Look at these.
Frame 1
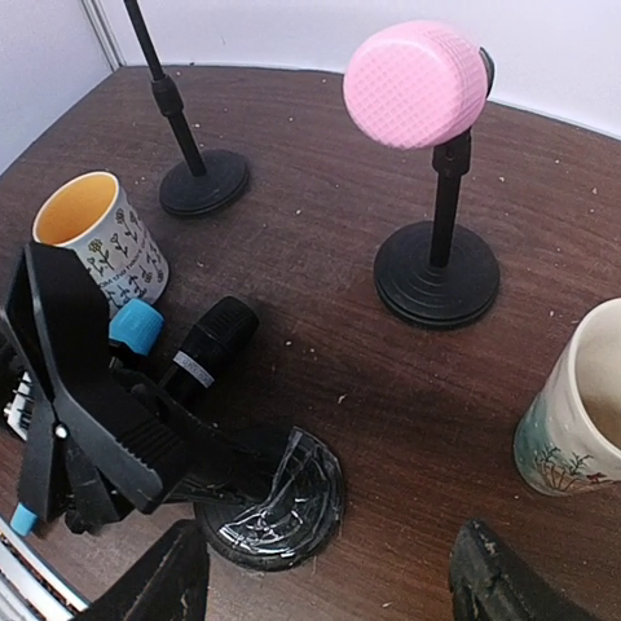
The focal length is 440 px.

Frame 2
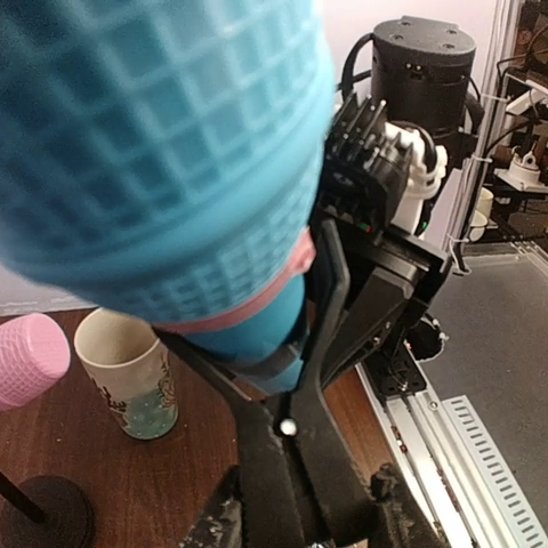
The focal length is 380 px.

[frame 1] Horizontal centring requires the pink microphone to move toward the left.
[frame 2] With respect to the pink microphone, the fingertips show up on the right side of the frame.
